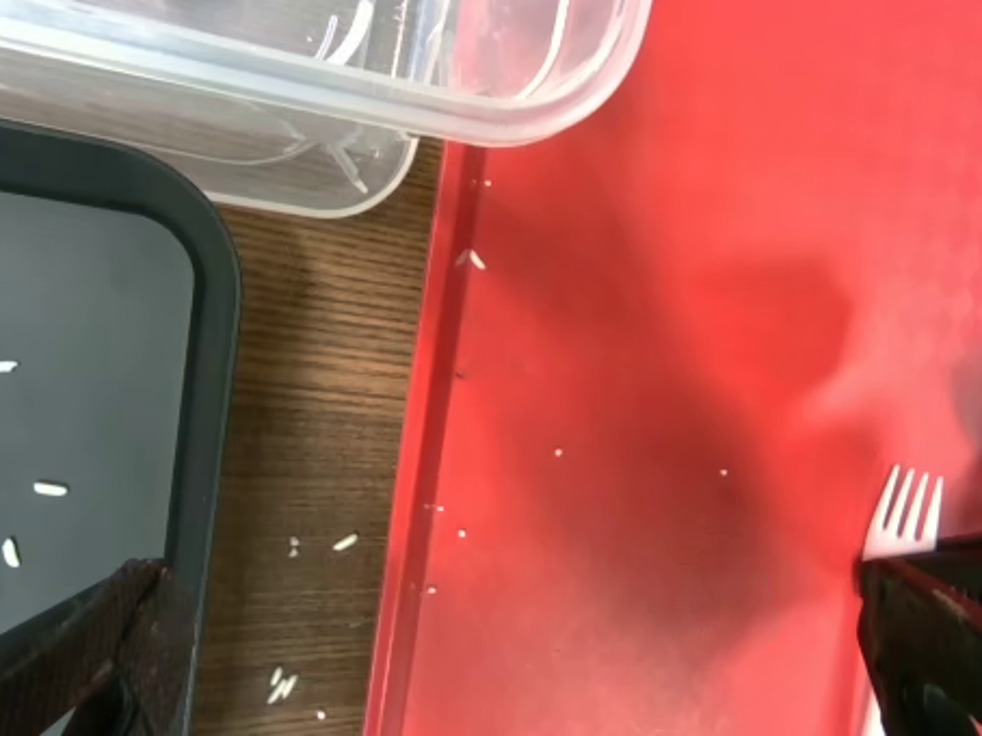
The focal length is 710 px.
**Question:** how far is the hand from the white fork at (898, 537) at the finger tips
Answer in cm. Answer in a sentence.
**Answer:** The white fork at (898, 537) sits 22.1 cm from the gripper's fingertips.

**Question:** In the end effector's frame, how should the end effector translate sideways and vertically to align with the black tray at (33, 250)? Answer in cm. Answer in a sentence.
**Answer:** Aligning the claw with the black tray at (33, 250) in the gripper frame takes 10.7 cm to the left and 2.4 cm up.

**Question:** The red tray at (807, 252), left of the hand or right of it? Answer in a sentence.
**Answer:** To bring the tool in line with the red tray at (807, 252), nudge it right.

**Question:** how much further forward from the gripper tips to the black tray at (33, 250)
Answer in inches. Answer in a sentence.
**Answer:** The approach-axis offset between the TCP and the black tray at (33, 250) is 3.0 in.

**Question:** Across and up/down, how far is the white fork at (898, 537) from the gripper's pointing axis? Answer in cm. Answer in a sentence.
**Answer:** To line the gripper up with the white fork at (898, 537) in its own frame, it should move 14.0 cm to the right and 10.7 cm down.

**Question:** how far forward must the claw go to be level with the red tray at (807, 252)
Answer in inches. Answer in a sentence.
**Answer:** For the fingertips to be even with the red tray at (807, 252), the arm must advance 6.0 in.

